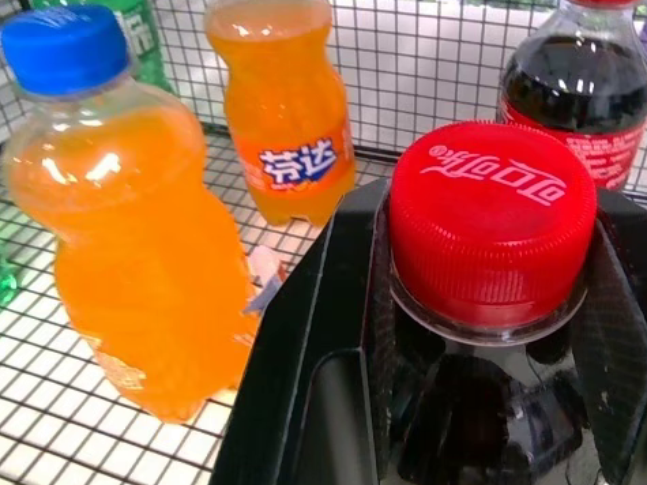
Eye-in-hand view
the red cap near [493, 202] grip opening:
0.028 m.
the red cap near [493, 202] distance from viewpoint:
0.076 m.
